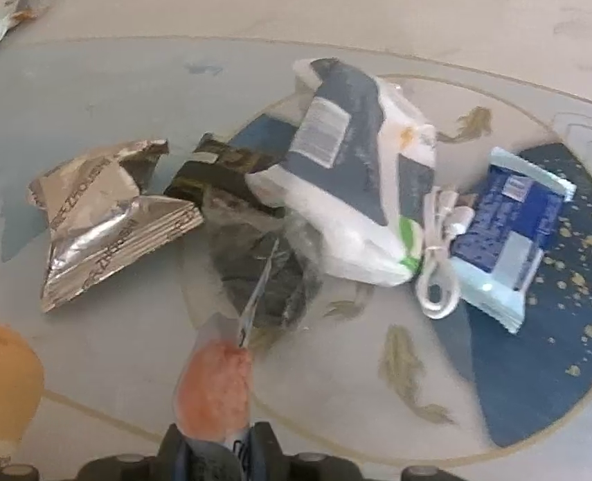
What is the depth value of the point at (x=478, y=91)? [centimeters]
28.2 cm

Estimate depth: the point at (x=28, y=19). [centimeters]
38.4 cm

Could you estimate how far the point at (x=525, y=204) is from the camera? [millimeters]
218 mm

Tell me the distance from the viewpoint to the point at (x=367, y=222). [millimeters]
180 mm

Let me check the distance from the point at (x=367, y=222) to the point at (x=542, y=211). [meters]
0.095 m

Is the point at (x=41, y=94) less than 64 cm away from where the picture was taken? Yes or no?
Yes

